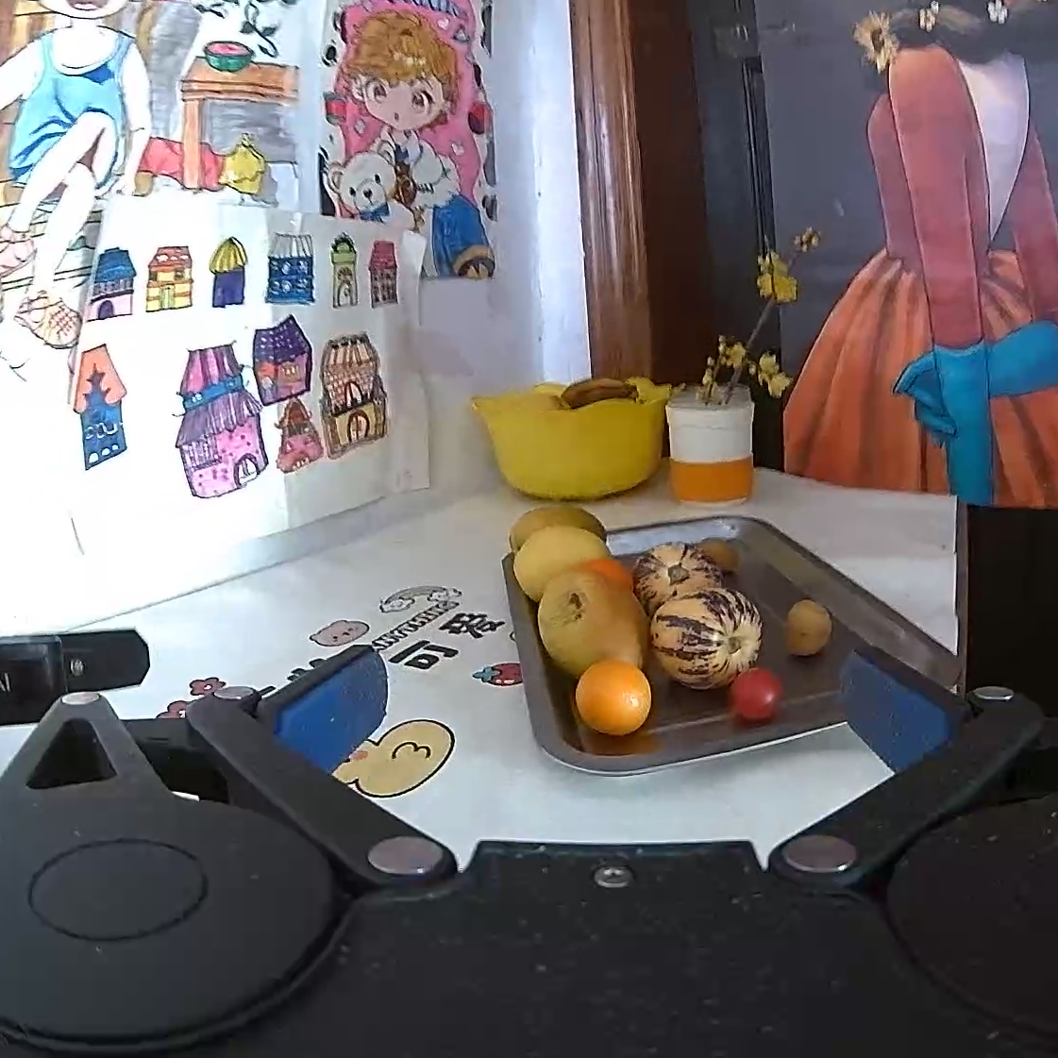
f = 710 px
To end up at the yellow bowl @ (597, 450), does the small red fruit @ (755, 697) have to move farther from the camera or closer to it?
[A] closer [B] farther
[B] farther

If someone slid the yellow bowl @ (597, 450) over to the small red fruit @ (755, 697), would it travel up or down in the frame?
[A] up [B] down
[B] down

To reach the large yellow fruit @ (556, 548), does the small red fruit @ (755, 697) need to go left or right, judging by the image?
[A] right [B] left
[B] left

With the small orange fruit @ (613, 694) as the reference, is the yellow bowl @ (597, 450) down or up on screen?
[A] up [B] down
[A] up

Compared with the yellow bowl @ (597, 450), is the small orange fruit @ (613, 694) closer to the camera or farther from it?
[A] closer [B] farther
[A] closer

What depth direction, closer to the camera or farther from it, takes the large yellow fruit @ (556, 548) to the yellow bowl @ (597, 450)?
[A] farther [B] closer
[A] farther

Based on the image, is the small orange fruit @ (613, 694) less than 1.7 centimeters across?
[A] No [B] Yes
[A] No

